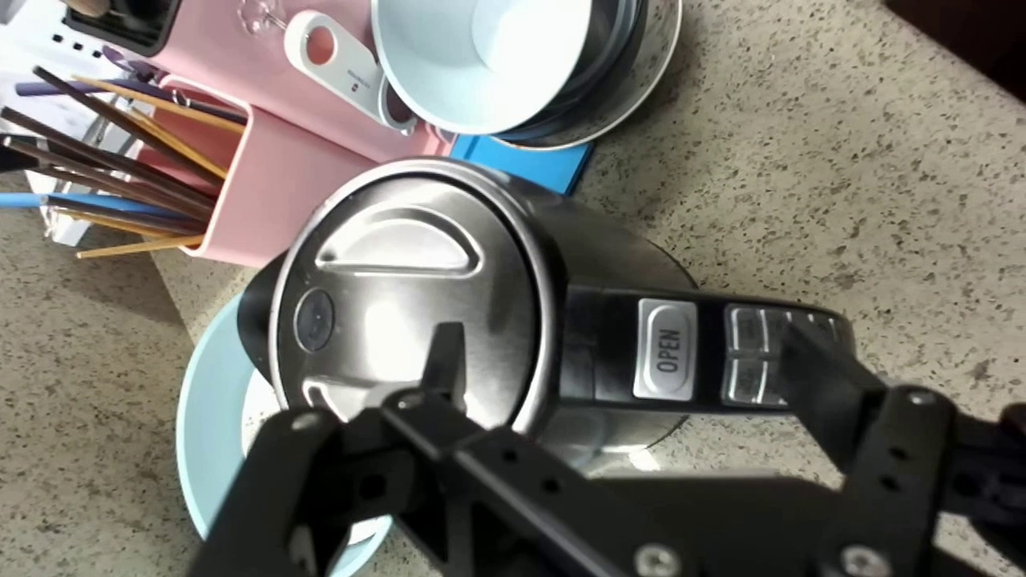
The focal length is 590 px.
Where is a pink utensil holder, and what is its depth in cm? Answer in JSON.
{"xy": [272, 184], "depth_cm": 37.0}
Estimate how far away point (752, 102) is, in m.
0.39
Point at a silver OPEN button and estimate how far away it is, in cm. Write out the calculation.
Location: (668, 349)
Edge pixels: (662, 400), (670, 300)
Apparent size = sqrt((670 - 662)^2 + (400 - 300)^2) = 100 px
Real size: about 2.9 cm
Depth = focal length * real size / apparent size = 590 * 2.9 / 100 = 17.1 cm
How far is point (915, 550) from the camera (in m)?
0.07
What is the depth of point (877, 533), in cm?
7.4
